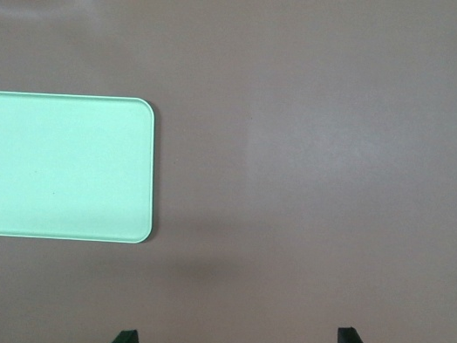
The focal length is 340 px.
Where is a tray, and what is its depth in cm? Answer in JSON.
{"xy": [65, 159], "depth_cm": 62.6}
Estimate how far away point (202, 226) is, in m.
0.637
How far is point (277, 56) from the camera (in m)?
0.600
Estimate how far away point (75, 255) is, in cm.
65.0
